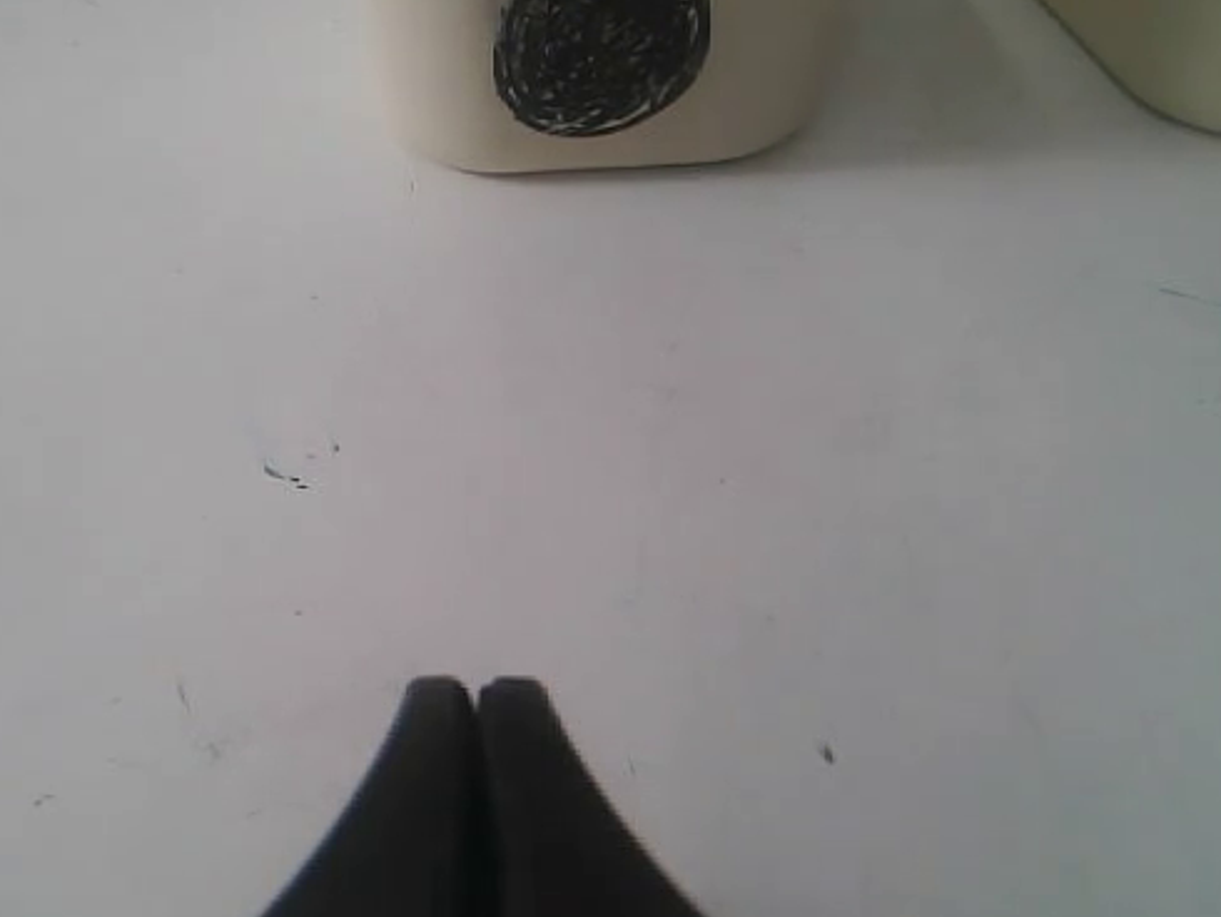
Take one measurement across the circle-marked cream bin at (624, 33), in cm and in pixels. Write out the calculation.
Physical size ~ 15.1 cm
Edge pixels: (375, 34), (833, 34)
Size in pixels = 833 - 375 = 458 px
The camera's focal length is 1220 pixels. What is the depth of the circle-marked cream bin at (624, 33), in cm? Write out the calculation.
Distance = focal length * physical size / size in pixels = 1220 * 15.1 / 458 = 40.2 cm
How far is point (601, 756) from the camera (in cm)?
25.8
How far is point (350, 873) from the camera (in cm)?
8.2
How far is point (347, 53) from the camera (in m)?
0.501
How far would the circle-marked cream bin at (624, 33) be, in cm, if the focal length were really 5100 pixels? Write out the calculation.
Distance = focal length * physical size / size in pixels = 5100 * 15.1 / 458 = 168.1 cm
